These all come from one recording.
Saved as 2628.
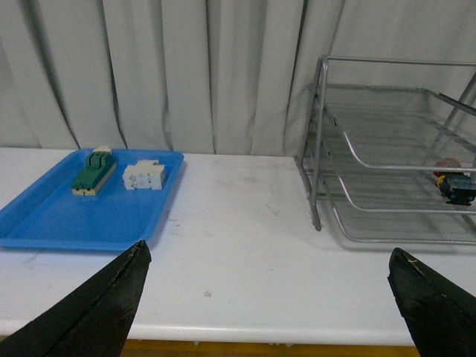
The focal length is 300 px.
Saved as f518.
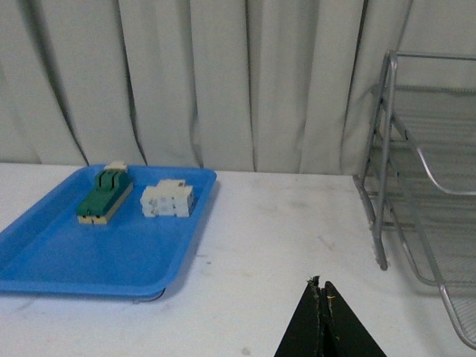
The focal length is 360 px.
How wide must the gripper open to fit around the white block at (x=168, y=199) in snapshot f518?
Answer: 0.082 m
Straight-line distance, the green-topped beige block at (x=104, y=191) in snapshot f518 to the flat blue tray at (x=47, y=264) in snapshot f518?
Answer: 0.159 m
